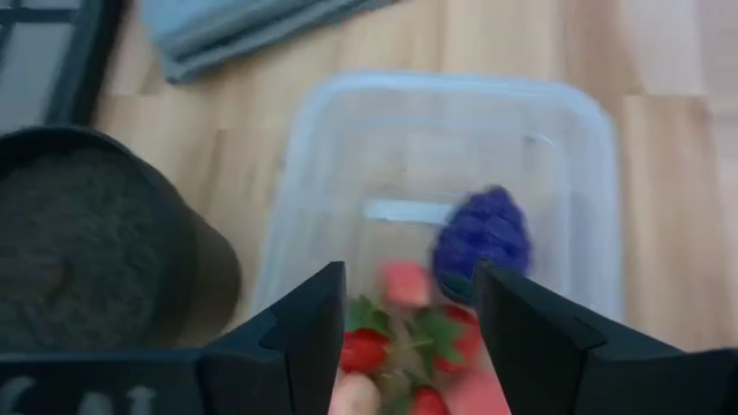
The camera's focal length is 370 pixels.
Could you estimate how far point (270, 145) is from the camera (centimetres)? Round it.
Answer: Somewhere near 25cm.
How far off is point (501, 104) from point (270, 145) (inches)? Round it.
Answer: Just about 6in.
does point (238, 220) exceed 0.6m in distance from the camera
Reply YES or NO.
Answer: NO
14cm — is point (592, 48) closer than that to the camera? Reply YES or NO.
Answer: NO
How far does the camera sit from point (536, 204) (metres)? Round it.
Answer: That's 0.22m.
